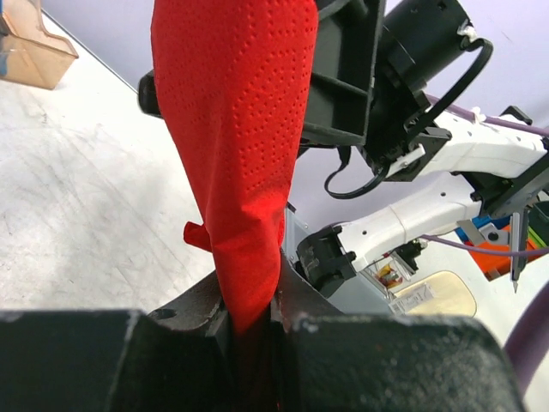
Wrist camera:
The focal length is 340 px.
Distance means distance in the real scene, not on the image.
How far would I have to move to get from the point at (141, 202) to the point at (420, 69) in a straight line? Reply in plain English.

roughly 37.2 centimeters

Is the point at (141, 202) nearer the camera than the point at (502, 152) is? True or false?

false

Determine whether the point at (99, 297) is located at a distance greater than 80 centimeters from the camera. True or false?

false

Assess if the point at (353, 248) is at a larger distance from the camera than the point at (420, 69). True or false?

true

